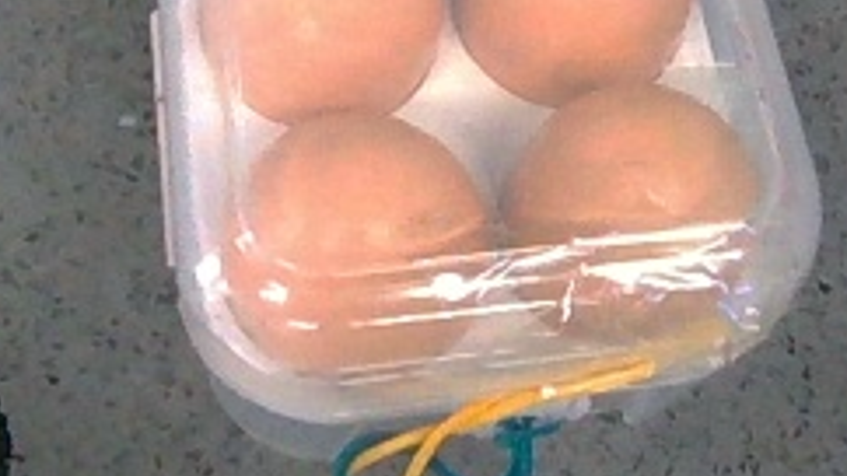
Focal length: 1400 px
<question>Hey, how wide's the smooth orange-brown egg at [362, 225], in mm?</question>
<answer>39 mm</answer>
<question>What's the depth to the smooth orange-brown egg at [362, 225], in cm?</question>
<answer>20.5 cm</answer>
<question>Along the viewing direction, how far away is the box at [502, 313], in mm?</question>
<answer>205 mm</answer>
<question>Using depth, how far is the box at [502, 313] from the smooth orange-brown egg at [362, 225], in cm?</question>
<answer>2.4 cm</answer>
